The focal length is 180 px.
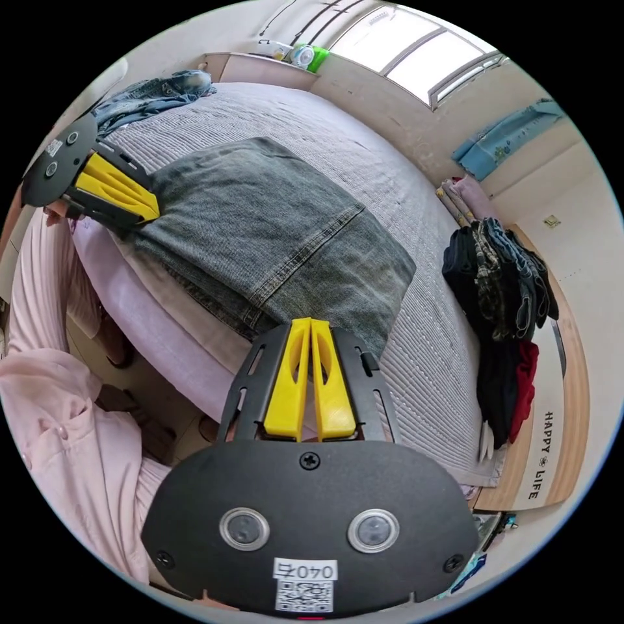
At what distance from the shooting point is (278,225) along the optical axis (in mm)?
182

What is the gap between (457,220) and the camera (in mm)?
1142

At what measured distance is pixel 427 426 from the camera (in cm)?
27.1

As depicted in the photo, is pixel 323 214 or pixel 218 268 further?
pixel 323 214

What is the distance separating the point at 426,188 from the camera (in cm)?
100.2

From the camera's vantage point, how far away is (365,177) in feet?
1.58

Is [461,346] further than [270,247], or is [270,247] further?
[461,346]

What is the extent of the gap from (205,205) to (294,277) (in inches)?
5.28

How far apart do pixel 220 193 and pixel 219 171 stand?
0.180 feet

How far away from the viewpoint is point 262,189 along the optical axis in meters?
0.19

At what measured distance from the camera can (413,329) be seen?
31.5 centimetres

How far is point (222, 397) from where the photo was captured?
0.16 meters

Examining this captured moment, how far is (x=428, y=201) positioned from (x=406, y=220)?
59.6cm

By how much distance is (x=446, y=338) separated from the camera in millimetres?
380

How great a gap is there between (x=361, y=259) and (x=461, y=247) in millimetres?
592

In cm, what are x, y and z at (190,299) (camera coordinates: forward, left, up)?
(16.8, 13.0, 2.0)

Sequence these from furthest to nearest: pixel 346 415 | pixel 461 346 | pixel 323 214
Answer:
pixel 461 346 → pixel 323 214 → pixel 346 415

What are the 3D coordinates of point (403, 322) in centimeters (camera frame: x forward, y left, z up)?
(30.3, -16.1, -0.8)

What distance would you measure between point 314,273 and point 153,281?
0.589 feet

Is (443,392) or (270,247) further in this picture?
(443,392)

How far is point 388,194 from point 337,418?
0.70m

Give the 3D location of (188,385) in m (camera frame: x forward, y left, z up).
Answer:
(0.153, 0.127, -0.068)

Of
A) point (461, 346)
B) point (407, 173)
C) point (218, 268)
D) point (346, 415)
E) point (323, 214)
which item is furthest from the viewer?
point (407, 173)
